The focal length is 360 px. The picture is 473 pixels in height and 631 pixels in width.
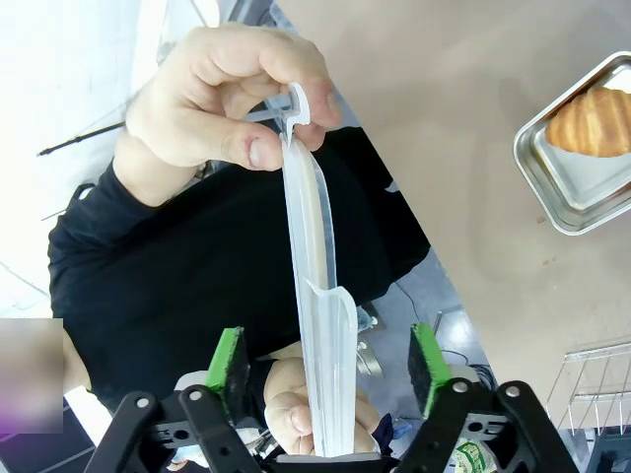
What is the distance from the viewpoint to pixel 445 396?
9.0 cm

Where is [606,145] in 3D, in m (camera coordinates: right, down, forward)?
(0.279, -0.089, 0.252)

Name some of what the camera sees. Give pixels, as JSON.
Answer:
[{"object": "lid", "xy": [320, 336]}]

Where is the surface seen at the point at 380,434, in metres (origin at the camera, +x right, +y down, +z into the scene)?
(0.470, 1.437, 2.321)

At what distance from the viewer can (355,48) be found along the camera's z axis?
48.9 cm

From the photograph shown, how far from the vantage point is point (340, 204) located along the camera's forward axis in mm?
611

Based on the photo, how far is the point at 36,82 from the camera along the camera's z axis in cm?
141.4

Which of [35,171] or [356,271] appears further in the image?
[35,171]

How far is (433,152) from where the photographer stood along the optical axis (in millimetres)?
471

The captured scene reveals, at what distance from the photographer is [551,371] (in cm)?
44.0

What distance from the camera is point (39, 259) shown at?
3.081 meters

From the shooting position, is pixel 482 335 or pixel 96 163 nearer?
pixel 482 335

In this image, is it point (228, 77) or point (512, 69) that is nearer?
point (228, 77)

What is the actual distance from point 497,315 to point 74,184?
3.068 m

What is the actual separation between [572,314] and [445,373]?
0.423 meters

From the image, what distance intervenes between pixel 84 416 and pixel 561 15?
627.2 centimetres

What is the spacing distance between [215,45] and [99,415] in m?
6.049

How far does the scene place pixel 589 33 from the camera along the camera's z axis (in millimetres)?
243
